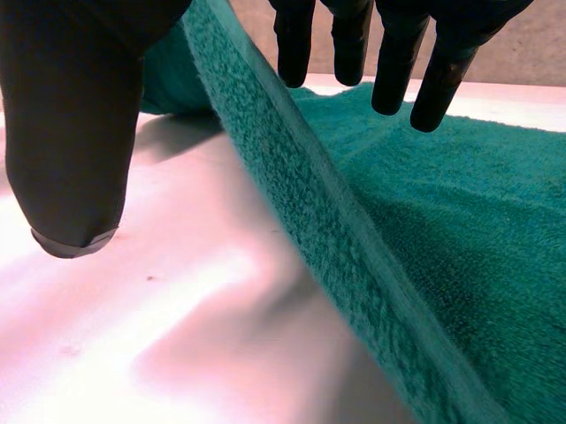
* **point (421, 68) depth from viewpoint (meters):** 0.68
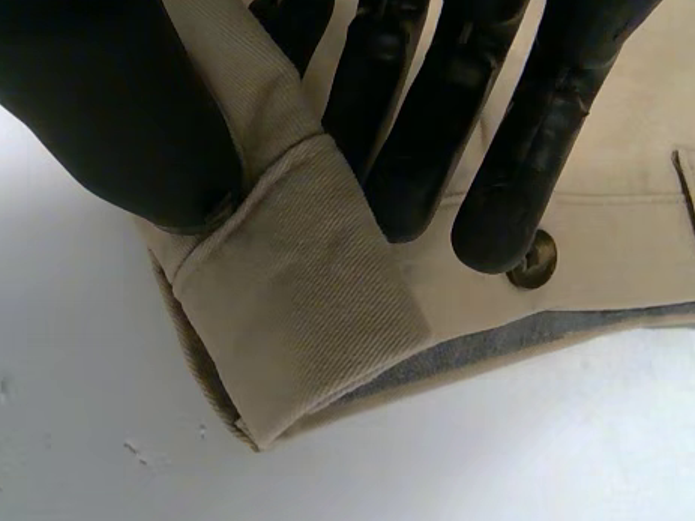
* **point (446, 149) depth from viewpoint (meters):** 0.13
